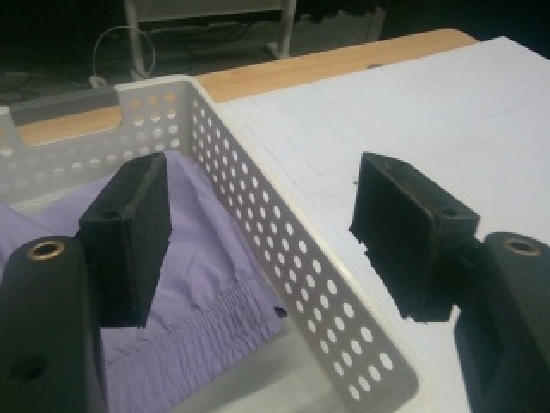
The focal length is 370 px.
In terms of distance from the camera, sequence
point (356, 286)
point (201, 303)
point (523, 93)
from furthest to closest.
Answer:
point (523, 93) → point (201, 303) → point (356, 286)

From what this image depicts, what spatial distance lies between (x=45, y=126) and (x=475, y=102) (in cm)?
53.4

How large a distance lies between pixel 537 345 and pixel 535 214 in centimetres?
38.6

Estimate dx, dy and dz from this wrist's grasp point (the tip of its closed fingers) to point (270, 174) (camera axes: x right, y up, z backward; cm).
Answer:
(0.1, 1.6, -13.4)

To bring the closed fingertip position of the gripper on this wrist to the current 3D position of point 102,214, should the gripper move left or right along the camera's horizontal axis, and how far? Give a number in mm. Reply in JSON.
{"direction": "left", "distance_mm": 31}

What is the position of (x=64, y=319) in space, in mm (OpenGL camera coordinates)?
(-32, -17, -54)

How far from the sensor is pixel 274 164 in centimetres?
37.5

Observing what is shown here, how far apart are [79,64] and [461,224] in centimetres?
193.1

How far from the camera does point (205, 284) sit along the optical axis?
23.5 cm

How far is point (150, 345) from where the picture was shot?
20.5cm

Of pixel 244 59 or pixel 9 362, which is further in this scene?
pixel 244 59

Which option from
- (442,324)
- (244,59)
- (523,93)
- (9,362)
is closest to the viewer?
(9,362)

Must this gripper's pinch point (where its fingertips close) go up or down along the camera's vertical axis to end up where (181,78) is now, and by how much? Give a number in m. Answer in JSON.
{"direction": "up", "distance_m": 0.103}

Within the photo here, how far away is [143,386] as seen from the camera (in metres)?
0.192

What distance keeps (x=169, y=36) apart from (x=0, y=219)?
2.022m

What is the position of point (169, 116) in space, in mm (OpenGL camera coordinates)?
(-94, 80, -325)

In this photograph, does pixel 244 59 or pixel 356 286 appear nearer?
pixel 356 286

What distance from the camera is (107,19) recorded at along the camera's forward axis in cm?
158.2

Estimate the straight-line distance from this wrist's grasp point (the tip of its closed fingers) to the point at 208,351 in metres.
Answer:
0.143

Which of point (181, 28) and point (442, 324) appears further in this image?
point (181, 28)

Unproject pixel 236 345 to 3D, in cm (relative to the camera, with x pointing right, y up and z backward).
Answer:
(-2.3, -8.1, -21.8)

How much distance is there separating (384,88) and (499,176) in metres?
0.181

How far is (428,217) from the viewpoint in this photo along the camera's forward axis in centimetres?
8.1

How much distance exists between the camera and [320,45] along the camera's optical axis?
7.124ft

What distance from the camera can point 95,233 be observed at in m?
0.072

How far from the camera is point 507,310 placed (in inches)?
2.50

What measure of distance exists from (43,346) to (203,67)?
6.247 ft
